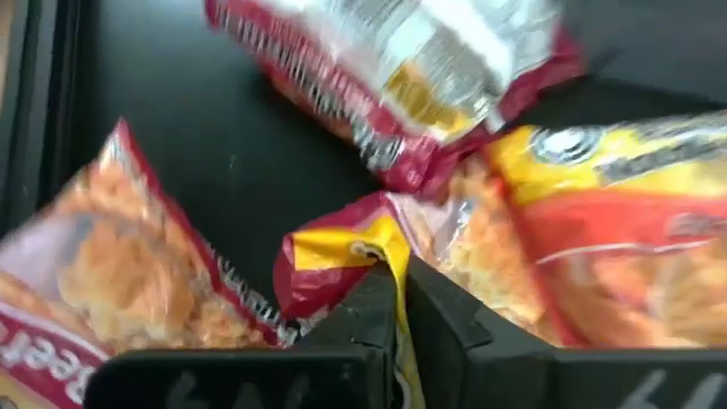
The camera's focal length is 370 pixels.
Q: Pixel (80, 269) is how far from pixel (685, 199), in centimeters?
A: 19.7 centimeters
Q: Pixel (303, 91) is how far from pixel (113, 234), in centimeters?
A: 8.7 centimeters
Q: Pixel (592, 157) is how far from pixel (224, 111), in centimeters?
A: 16.2 centimeters
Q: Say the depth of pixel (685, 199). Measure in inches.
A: 4.8 inches
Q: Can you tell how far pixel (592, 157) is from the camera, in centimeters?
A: 13.4 centimeters
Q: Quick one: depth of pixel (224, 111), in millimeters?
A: 181 millimeters
